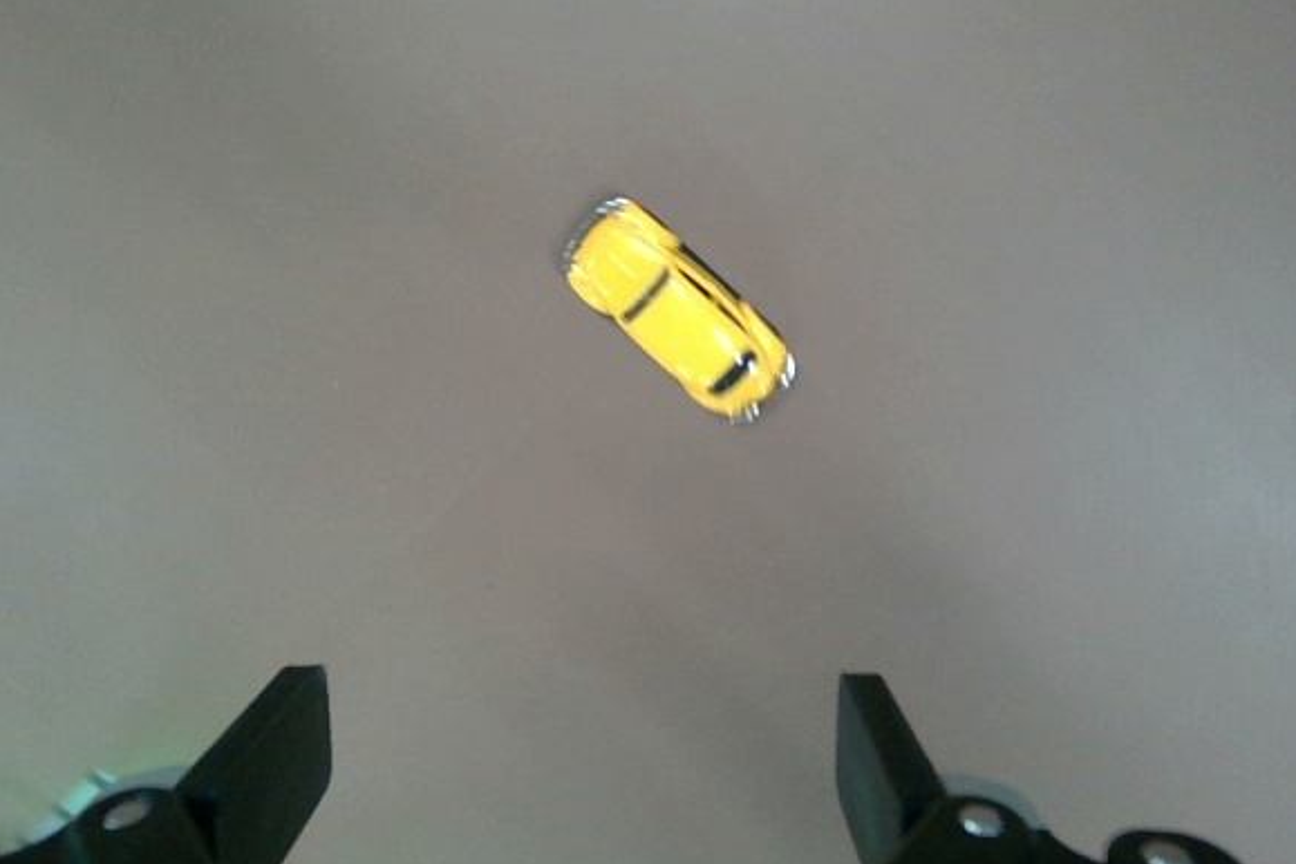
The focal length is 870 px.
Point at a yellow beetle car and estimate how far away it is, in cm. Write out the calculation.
Location: (634, 271)
Endpoints: (581, 224), (772, 396)
Size in pixels = √((772 - 581)² + (396 - 224)²) = 257 px
Real size ≈ 11.4 cm
Distance from the camera = focal length · real size / size in pixels = 870 · 11.4 / 257 = 38.6 cm
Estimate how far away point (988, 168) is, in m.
0.363
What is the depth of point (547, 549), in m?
0.434
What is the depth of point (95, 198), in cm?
42.5
